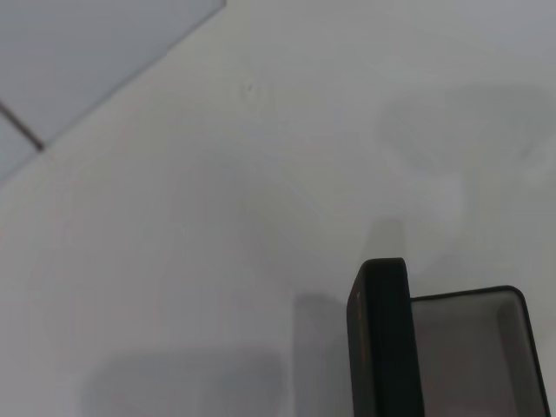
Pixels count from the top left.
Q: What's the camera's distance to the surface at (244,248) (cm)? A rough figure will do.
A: around 33 centimeters
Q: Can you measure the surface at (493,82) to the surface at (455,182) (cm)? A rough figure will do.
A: around 8 centimeters
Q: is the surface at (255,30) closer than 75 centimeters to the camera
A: yep
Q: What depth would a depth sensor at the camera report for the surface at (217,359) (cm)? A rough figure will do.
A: around 30 centimeters
